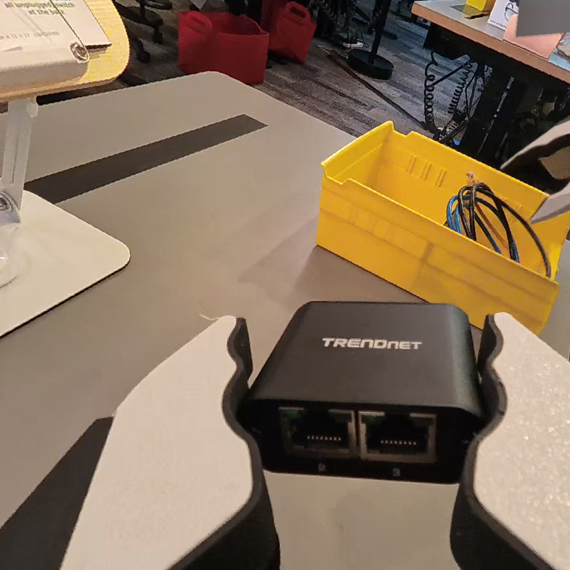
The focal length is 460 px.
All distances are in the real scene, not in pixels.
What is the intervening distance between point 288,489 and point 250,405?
0.260m

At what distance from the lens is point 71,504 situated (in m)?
0.074

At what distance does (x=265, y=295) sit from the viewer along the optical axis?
0.491 meters

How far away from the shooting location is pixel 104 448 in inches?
3.33

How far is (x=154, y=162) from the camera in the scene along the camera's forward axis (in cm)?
66.1

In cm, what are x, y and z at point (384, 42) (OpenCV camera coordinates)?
(104.6, -235.8, 485.4)

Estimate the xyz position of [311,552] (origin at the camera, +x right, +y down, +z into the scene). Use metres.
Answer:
(0.018, 0.184, 0.290)

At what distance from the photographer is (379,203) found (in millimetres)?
493

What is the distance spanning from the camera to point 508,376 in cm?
8.9

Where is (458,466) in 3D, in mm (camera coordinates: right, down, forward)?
(37, 39, 87)

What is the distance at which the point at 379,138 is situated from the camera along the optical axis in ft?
2.102

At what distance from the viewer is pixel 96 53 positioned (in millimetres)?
431

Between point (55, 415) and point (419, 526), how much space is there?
0.913 feet

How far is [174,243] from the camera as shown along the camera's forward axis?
21.02 inches
